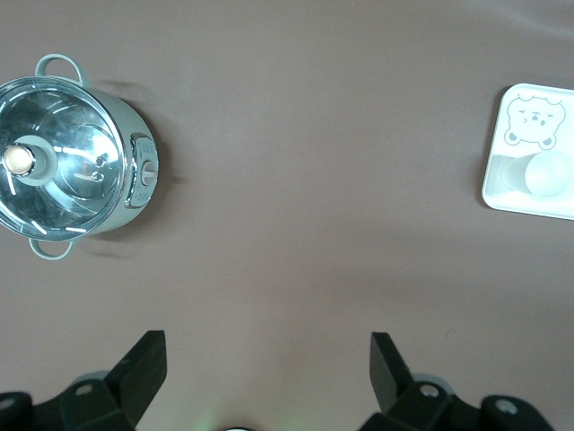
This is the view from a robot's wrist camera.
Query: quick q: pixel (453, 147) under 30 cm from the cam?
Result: No.
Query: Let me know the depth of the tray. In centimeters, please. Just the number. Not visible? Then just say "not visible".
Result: 60.8
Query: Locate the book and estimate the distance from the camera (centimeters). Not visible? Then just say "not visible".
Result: not visible
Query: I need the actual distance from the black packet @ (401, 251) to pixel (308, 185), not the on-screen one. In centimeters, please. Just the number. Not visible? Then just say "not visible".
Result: not visible
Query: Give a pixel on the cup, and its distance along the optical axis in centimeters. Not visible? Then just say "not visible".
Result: (546, 173), 57.3 cm
